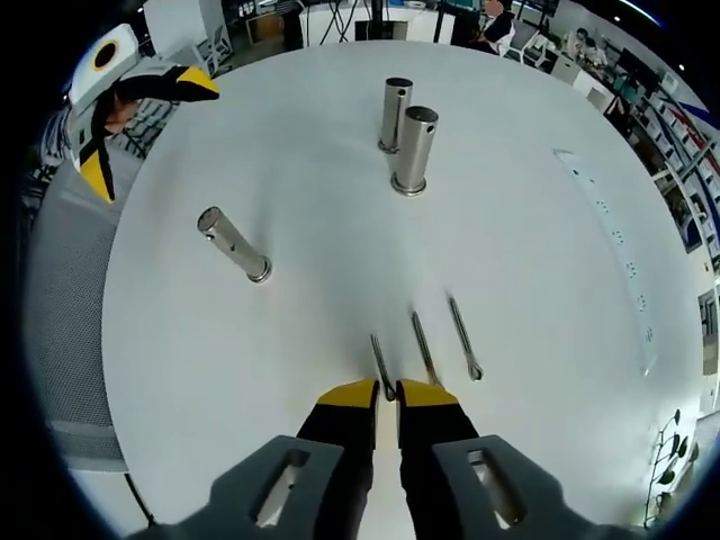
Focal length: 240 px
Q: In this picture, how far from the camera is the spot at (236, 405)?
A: approximately 11.4 centimeters
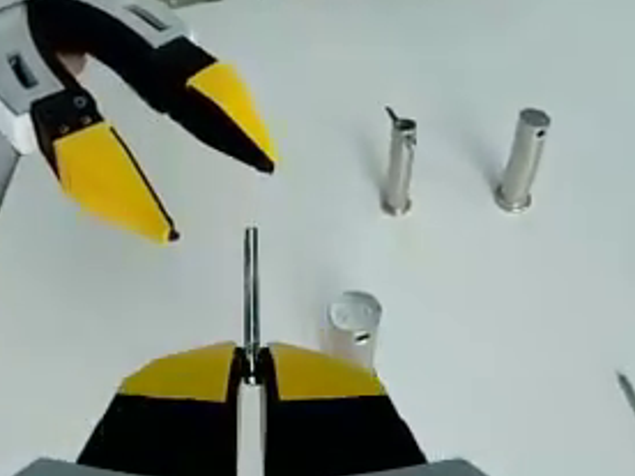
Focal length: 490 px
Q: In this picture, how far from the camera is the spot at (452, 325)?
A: approximately 24.6 centimeters
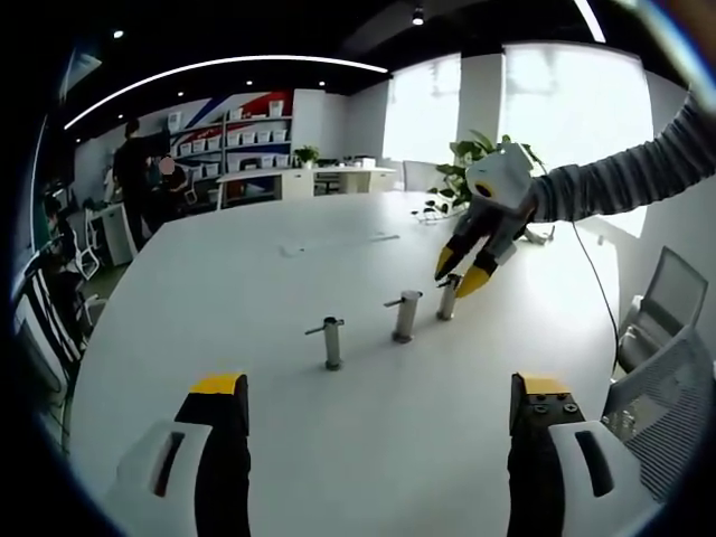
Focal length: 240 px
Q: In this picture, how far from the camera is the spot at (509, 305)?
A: approximately 36.0 centimeters
